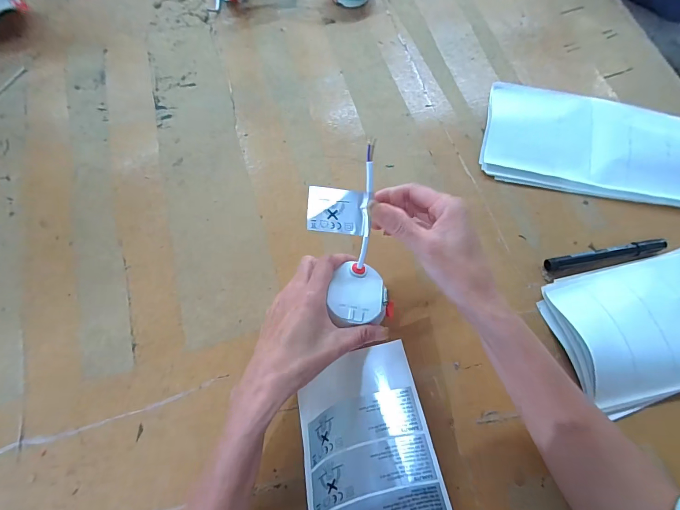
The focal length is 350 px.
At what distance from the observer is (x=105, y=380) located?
354mm

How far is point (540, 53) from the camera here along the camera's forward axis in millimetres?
496

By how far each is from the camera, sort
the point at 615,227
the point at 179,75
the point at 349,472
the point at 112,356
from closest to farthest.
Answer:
the point at 349,472, the point at 112,356, the point at 615,227, the point at 179,75

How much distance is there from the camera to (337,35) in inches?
19.73

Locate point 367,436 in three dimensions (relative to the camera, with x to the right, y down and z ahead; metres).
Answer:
(0.027, 0.173, 0.332)

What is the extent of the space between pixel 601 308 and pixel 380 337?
0.783 feet

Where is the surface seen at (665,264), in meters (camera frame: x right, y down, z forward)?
(0.363, 0.011, 0.387)

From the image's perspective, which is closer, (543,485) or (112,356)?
(543,485)

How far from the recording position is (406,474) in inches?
12.58

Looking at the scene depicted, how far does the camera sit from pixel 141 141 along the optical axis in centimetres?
43.9

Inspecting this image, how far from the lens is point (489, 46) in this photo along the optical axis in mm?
497

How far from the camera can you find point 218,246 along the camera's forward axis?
399 mm

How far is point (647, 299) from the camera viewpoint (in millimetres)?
363

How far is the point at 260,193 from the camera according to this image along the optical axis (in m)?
0.422

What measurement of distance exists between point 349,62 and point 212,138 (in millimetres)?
218

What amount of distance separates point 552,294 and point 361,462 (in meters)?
0.262

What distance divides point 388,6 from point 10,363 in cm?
65.4

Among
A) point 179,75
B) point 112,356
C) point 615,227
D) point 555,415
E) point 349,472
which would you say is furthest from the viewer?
point 179,75

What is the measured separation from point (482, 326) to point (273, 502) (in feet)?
0.824

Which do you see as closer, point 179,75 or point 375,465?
point 375,465

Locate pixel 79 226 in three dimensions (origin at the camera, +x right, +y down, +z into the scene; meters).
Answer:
(-0.306, -0.034, 0.408)

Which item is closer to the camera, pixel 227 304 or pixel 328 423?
pixel 328 423

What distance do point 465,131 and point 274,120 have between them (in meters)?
0.249
